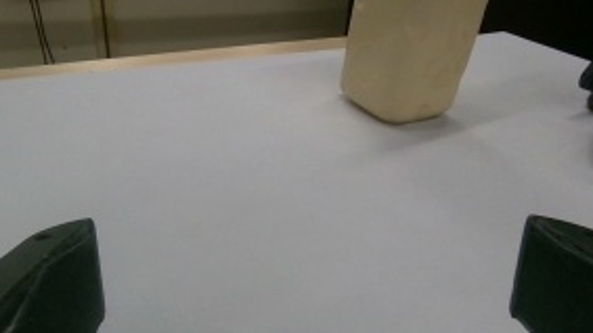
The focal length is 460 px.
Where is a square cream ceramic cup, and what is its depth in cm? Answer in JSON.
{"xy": [418, 15], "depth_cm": 32.1}
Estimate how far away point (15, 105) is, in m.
0.350
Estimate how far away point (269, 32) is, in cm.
174.6
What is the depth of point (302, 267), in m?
0.233
